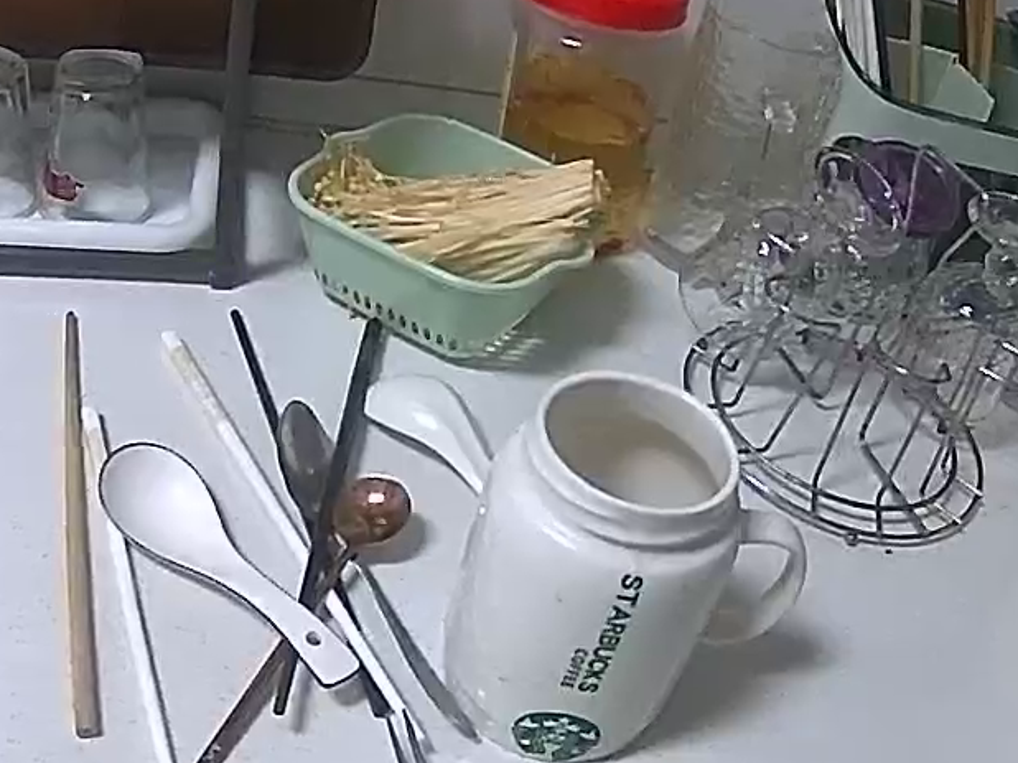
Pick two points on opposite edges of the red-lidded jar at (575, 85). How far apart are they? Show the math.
Real span: about 9.0 cm
Opposite edges: (509, 72), (663, 102)
Apparent span = sqrt((663 - 509)^2 + (102 - 72)^2) = 157 px
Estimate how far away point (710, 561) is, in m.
0.42
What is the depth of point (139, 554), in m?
0.52
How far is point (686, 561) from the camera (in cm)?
41.3
